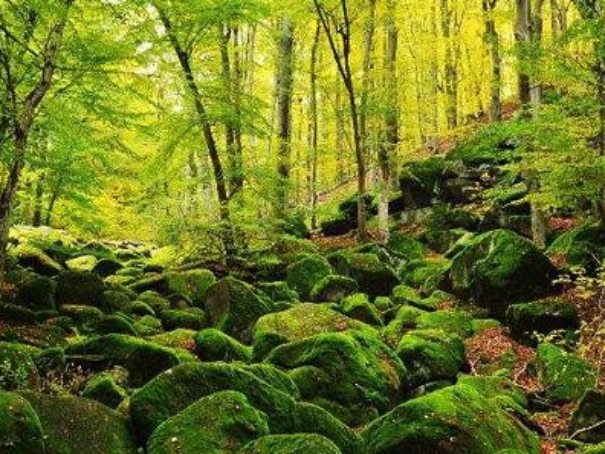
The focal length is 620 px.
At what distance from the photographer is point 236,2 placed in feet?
44.2

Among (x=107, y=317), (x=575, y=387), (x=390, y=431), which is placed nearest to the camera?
(x=390, y=431)

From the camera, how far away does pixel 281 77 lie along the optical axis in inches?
748

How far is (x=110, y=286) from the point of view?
13708 mm

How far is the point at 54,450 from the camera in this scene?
19.0 feet

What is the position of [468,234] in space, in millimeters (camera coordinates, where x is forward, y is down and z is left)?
(18614, 220, -4970)

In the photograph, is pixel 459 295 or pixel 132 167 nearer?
pixel 459 295

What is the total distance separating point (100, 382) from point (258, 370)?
1899 millimetres

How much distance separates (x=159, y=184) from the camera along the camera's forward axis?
23.3 metres

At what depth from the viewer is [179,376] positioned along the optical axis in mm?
7013

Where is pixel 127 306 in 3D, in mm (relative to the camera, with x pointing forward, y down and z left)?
(13038, 1644, 3637)

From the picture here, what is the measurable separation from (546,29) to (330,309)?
125 feet

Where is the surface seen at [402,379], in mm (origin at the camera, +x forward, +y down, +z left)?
(9825, 2384, -1568)

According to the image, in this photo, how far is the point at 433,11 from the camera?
1079 inches

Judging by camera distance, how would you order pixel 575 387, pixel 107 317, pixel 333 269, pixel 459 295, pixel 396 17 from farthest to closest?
pixel 396 17, pixel 333 269, pixel 459 295, pixel 107 317, pixel 575 387

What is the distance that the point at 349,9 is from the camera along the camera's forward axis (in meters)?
19.4

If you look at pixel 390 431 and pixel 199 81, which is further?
pixel 199 81

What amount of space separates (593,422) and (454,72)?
71.5 feet

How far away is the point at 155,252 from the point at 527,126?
13.6 m

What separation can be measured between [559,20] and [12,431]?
103 feet

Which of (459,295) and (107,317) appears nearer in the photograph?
(107,317)

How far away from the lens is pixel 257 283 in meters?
15.8

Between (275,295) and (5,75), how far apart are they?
7.71 m
